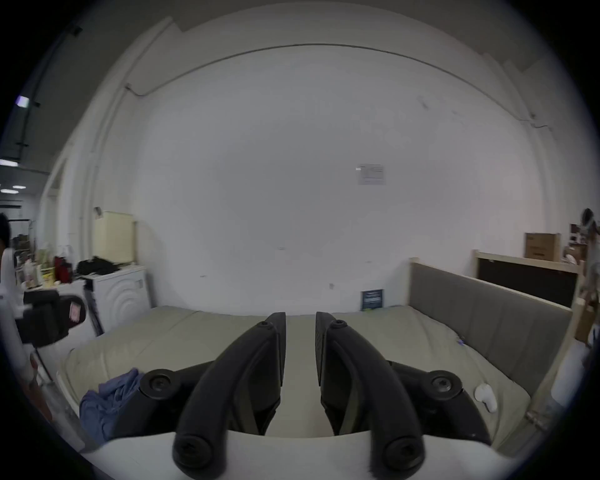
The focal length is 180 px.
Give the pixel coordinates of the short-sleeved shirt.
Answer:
(107, 407)

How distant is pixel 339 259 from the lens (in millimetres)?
1202

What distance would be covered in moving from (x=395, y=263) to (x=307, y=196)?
31.72 inches

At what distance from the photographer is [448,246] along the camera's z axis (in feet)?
3.765

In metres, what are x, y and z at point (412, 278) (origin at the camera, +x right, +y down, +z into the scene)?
(0.790, 0.267, 1.068)

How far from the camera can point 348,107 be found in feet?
3.822

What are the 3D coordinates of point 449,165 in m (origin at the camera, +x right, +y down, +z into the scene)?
(1.330, -0.670, 1.119)

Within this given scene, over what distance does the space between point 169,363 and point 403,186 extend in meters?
1.794

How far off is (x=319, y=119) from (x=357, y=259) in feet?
3.626

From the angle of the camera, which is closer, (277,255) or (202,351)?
(202,351)

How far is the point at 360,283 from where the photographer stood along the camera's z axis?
1.199 metres

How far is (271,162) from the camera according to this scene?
1206 millimetres

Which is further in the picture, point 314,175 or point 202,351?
point 314,175

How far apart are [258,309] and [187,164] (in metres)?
1.331

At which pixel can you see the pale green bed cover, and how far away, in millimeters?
(194, 337), 792 millimeters

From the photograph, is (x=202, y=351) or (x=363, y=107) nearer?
(x=202, y=351)

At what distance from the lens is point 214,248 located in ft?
4.054

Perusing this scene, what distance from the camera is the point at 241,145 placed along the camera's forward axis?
1.212 meters

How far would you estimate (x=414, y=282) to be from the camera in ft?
3.384
